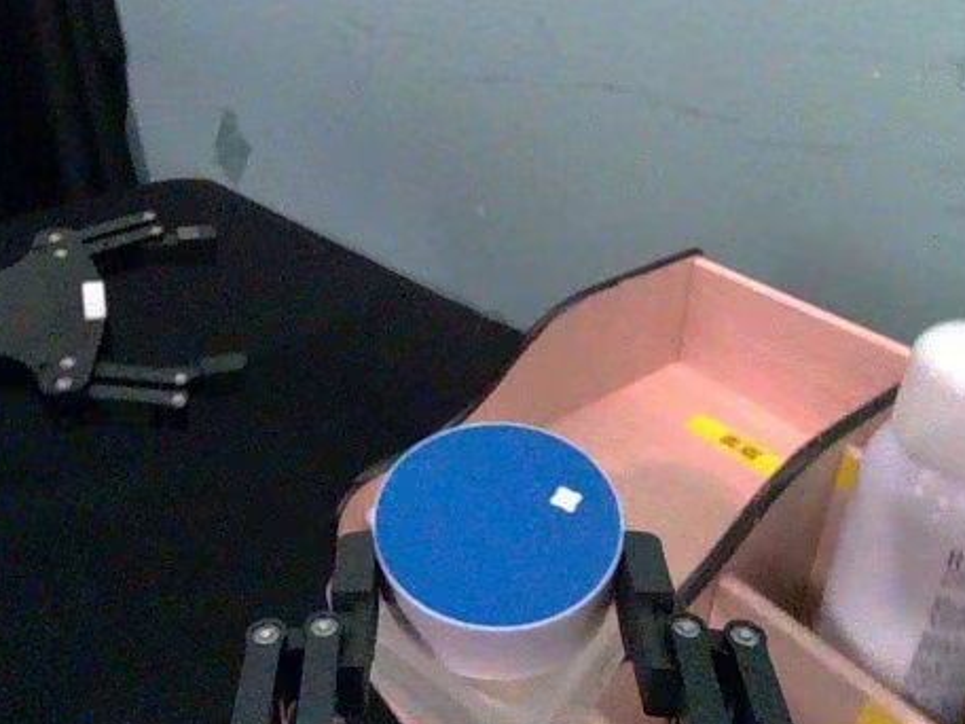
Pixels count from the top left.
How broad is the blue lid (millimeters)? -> About 44 millimeters.
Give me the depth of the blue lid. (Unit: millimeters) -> About 151 millimeters.
